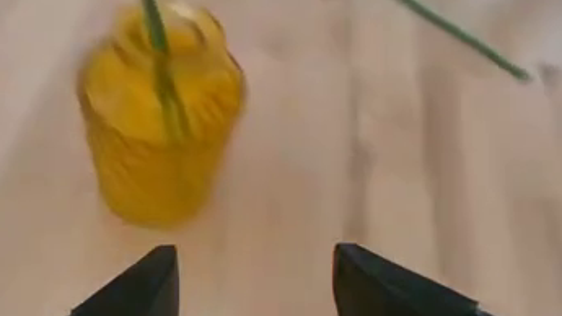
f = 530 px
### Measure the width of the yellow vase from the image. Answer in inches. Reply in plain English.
I'd say 3 inches.

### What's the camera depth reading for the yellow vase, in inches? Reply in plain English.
Roughly 8 inches from the viewpoint.

